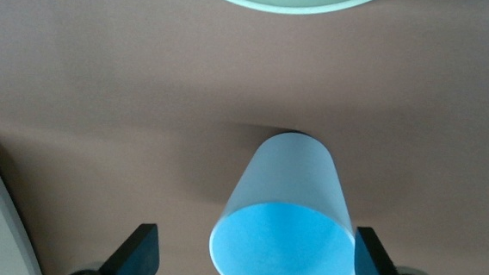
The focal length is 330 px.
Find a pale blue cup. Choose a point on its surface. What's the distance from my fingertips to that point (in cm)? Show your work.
Where the fingertips would meet: at (257, 244), depth ≈ 16.4 cm
Pale blue cup: at (281, 237), depth ≈ 22.3 cm
Forward = object depth - fingertip depth = 22.3 - 16.4 = 5.9 cm
Right of the fingertips ≈ 1.3 cm
Down from the fingertips ≈ 1.7 cm
Distance = sqrt(forward^2 + right^2 + down^2) = sqrt(5.9^2 + 1.3^2 + 1.7^2) = 6.3 cm
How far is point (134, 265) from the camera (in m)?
0.127
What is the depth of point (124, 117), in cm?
23.9
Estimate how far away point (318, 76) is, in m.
0.210
